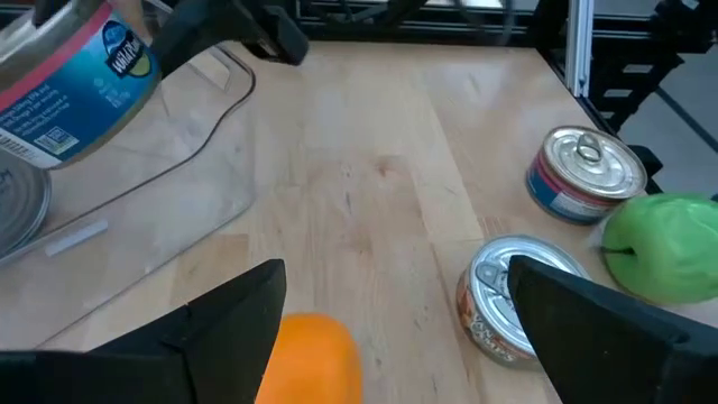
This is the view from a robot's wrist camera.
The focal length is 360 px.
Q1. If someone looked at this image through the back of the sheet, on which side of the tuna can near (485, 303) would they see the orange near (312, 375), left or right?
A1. Right

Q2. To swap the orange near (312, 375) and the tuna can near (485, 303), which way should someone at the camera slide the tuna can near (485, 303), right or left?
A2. Left

